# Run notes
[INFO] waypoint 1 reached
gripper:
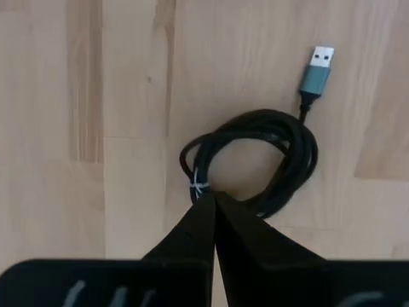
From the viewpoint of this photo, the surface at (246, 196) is 8.4 inches away.
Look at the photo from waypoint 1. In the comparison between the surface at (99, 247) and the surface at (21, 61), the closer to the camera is the surface at (21, 61).
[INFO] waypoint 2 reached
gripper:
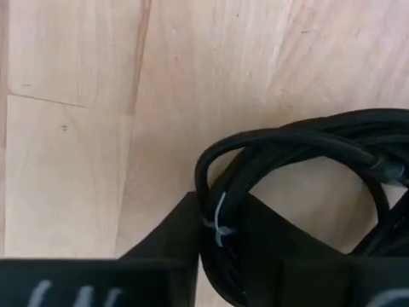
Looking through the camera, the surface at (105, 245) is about 4.5 inches away.
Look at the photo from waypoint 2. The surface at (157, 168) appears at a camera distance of 4.2 inches.
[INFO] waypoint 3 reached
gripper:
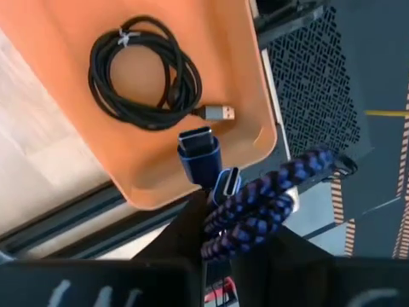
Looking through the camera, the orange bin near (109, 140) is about 8.7 inches away.
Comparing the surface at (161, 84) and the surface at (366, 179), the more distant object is the surface at (366, 179).
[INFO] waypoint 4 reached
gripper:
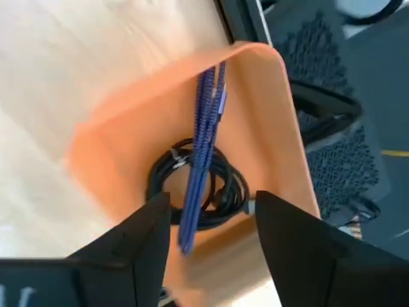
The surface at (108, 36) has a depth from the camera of 6.3 inches.
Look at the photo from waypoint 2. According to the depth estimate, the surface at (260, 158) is 3.7 inches from the camera.
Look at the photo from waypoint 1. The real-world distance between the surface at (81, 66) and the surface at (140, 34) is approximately 1.8 inches.
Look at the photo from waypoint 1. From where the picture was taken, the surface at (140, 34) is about 7.0 inches away.
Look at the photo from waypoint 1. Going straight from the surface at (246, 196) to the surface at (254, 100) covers 2.9 inches.
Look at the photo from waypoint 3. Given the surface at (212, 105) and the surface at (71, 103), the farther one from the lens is the surface at (212, 105).
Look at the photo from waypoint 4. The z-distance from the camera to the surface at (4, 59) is 6.0 inches.
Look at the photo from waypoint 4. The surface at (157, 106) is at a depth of 7.4 inches.
